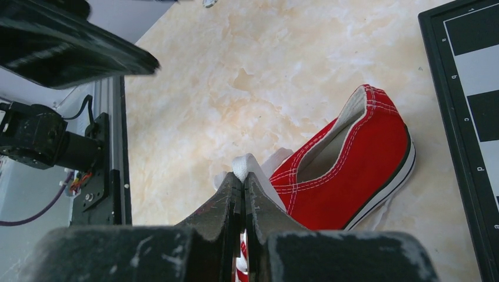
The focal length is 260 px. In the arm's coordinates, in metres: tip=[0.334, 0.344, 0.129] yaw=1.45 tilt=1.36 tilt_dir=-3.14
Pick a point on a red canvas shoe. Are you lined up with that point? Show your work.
Red canvas shoe: at (349, 168)
Where the gripper would land, going straight down: (307, 211)
Error right in the picture: about 0.051 m
Error up in the picture: about 0.013 m
Picture right, in the arm's axes = (cos(yaw), sin(yaw)) = (cos(1.45), sin(1.45)) = (0.121, 0.993)
Picture up, in the arm's axes = (-sin(yaw), cos(yaw)) = (-0.993, 0.121)
Move = error right * picture right + error up * picture up = 0.051 * (0.121, 0.993) + 0.013 * (-0.993, 0.121) = (-0.007, 0.052) m
Goal = tip + move = (0.334, 0.344) + (-0.007, 0.052) = (0.327, 0.396) m
Length of the move = sqrt((-0.007)^2 + 0.052^2) = 0.052 m
Lined up (within 0.02 m)? 0.052 >= 0.02, so no
